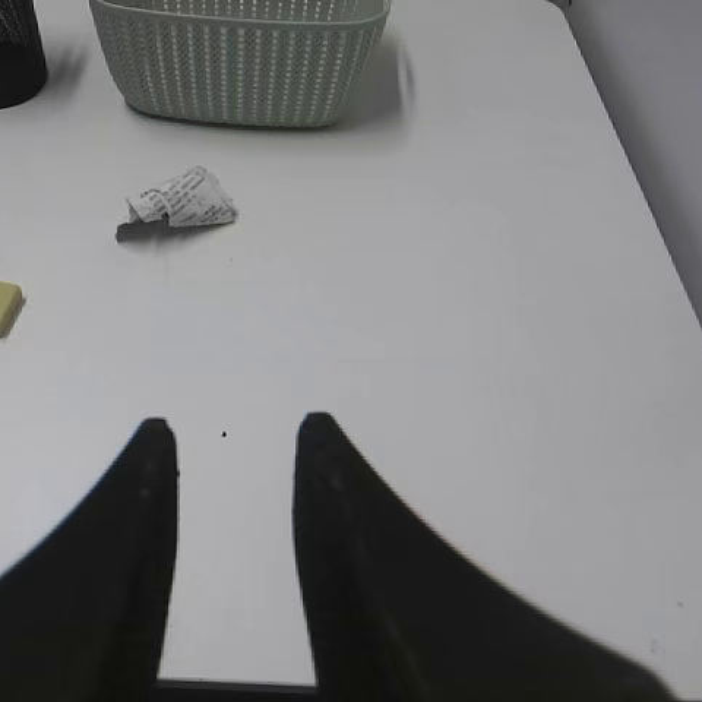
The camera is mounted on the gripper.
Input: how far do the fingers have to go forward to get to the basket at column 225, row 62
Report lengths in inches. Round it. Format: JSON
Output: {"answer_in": 15}
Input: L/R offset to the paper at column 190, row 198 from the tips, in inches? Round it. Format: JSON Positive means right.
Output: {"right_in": -1}
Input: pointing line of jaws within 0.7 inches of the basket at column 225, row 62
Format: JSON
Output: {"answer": false}
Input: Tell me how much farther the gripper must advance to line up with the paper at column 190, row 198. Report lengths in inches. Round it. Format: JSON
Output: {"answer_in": 13}
